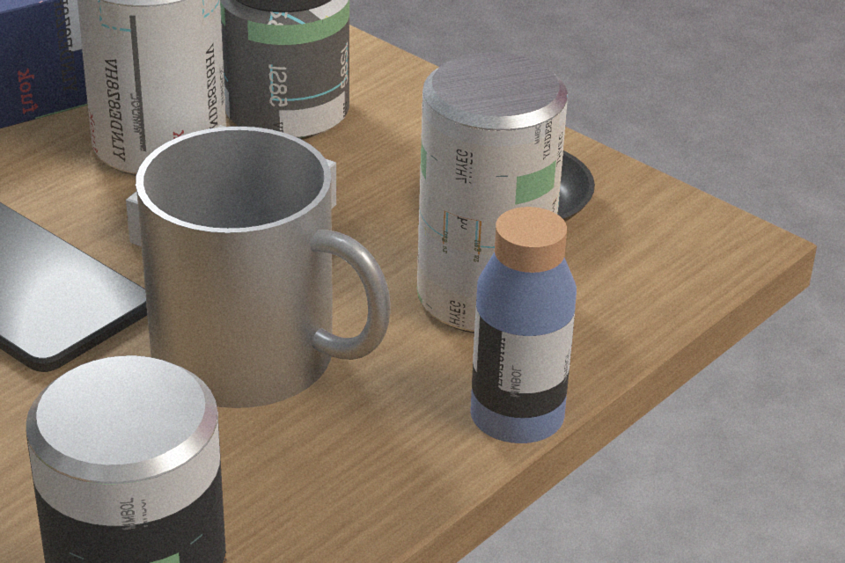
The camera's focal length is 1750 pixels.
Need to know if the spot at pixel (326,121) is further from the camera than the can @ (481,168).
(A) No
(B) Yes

(B) Yes

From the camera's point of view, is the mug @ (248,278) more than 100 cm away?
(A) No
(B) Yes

(A) No

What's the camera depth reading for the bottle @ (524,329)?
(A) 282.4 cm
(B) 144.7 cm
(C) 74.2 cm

(C) 74.2 cm

